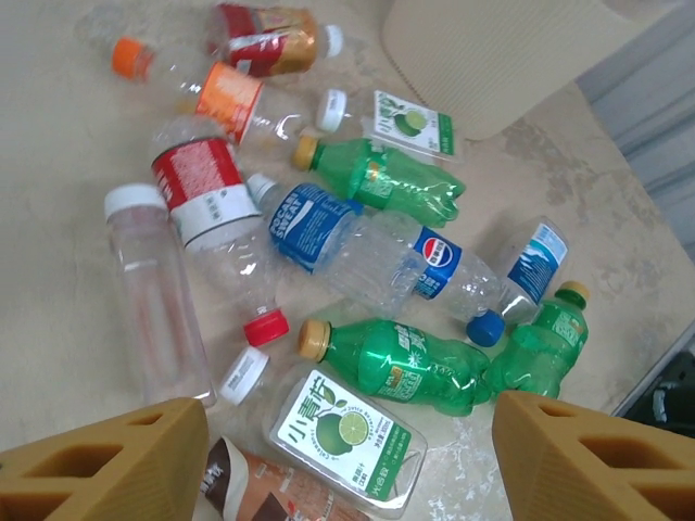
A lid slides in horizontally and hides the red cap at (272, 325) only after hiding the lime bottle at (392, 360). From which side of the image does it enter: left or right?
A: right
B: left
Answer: A
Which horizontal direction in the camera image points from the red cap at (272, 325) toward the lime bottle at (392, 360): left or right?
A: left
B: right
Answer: B
